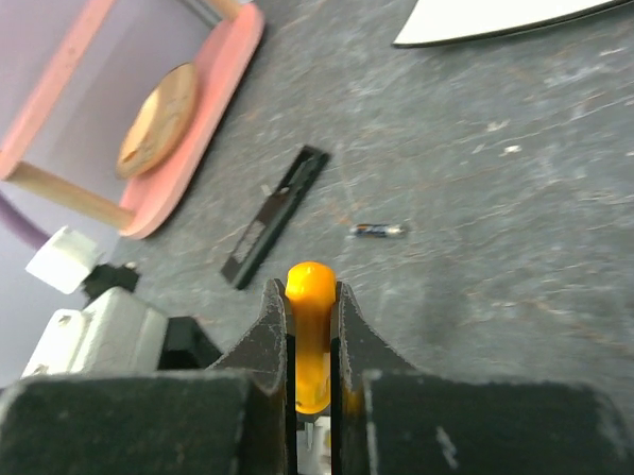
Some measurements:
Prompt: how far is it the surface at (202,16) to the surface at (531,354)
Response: 0.848 m

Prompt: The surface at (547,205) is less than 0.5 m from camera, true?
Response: yes

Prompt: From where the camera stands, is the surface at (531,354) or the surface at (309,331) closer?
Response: the surface at (309,331)

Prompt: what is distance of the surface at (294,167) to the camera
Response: 0.397 m

